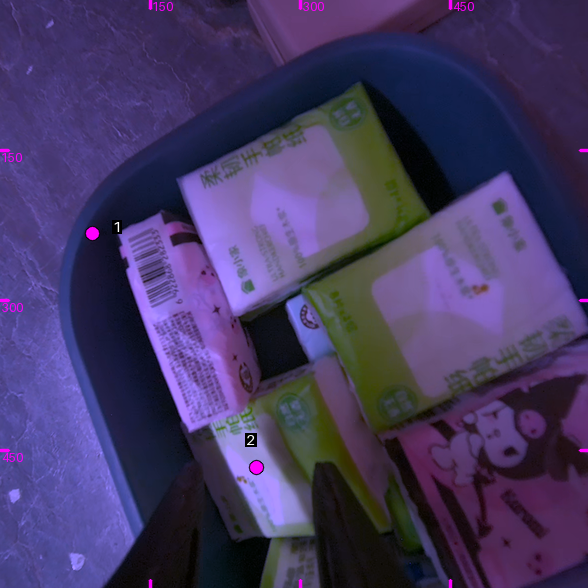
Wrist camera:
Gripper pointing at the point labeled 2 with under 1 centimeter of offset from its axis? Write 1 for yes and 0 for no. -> 0
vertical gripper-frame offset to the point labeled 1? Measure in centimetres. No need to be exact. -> up by 5 centimeters
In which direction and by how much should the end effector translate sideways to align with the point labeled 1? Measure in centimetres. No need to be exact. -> left by 6 centimeters
